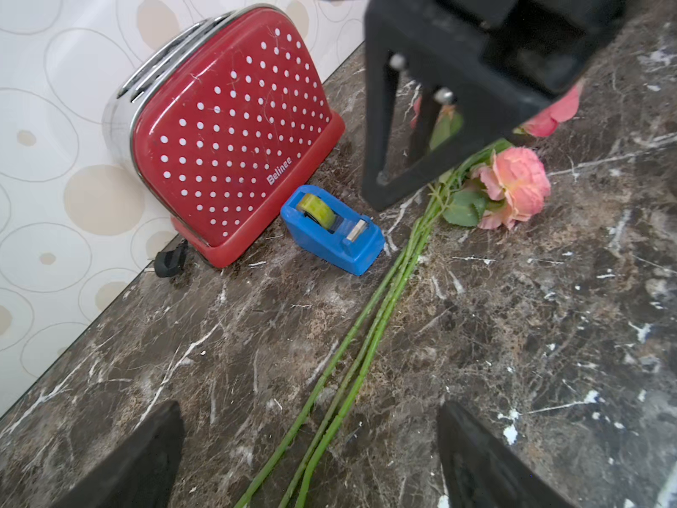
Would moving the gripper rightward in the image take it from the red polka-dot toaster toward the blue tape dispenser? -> yes
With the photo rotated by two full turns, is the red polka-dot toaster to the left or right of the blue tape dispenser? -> left
